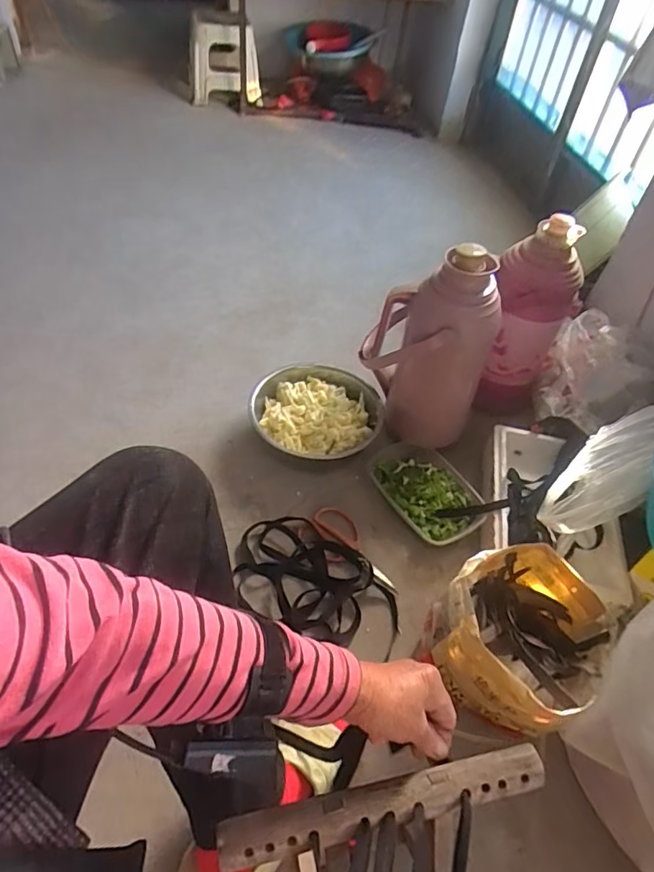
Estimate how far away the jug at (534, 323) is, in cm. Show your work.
Edge pixels: (551, 215), (518, 406)
Real size ≈ 36.8 cm
Size in the image = √((551 - 518)² + (406 - 215)²) = 194 px
Focal length ≈ 530 px
Depth = focal length × real size / size in the image = 530 × 36.8 / 194 = 100.5 cm
